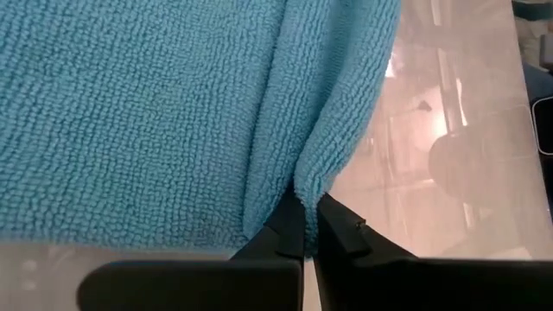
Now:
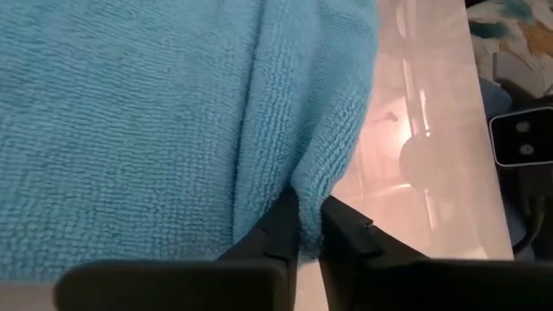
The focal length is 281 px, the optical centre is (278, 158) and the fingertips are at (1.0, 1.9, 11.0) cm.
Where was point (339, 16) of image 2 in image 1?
out of view
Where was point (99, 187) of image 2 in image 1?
[117, 158]
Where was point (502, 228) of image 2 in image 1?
[547, 224]
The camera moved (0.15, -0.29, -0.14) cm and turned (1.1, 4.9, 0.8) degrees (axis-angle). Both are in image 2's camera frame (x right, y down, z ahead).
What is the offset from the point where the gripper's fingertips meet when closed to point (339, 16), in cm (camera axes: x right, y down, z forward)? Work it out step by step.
Same point in image 1: out of view, so can't triangulate
Depth by eye: about 14.7 cm
Right of the camera = (x - centre x) * depth / focal length = (339 - 278) * 14.7 / 281 = 3.2 cm
Down from the camera = (y - centre y) * depth / focal length = (16 - 158) * 14.7 / 281 = -7.4 cm
From the fingertips = (right, down, depth) - fingertips = (3.2, -7.4, 14.7) - (1.0, 1.9, 11.0) = (2.2, -9.3, 3.7) cm
Between the fingers? no
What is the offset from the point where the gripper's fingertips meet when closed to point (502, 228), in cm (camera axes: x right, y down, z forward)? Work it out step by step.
Same point in image 1: (547, 224)
Lens distortion: small
Without the rotation = (547, 224) rotated by (-1.1, -4.9, -0.8) degrees = (506, 221)
Disparity in y = 221 - 228 = -7 px, too small to triangulate
Depth by eye: about 23.0 cm
Right of the camera: about 18.6 cm
Down from the camera: about 5.8 cm
From the fingertips = (right, down, depth) - fingertips = (18.6, 5.8, 23.0) - (1.0, 1.9, 11.0) = (17.6, 3.9, 12.0) cm
Between the fingers? no
